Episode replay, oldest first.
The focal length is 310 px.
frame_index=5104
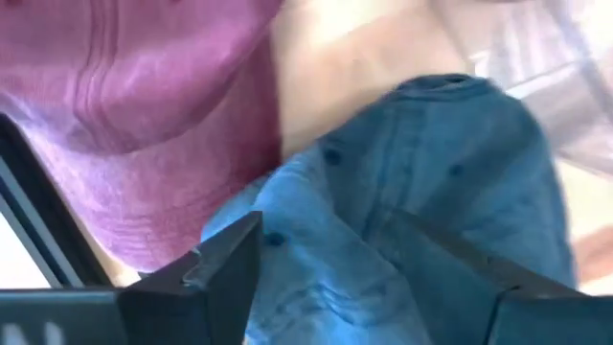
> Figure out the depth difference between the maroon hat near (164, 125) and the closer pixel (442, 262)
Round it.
~6 cm.
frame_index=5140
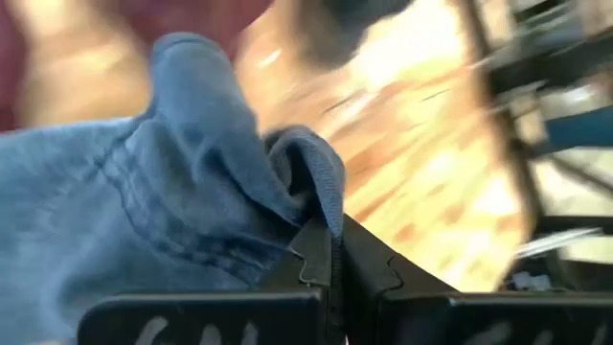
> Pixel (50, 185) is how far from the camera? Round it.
~20 cm.
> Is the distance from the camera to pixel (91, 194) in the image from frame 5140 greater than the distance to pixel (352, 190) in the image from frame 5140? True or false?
False.
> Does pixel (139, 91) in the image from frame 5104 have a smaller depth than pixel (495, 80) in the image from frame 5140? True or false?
True.
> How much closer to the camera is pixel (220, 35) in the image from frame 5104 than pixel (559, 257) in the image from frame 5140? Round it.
65 cm.
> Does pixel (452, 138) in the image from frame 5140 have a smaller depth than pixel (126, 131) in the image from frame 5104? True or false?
False.
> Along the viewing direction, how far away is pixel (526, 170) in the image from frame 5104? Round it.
~14 cm.
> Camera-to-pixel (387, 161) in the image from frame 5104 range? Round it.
~14 cm.
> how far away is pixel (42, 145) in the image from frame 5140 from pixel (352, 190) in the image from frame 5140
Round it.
~33 cm.
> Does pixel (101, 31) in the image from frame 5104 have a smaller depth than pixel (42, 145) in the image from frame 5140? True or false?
True.
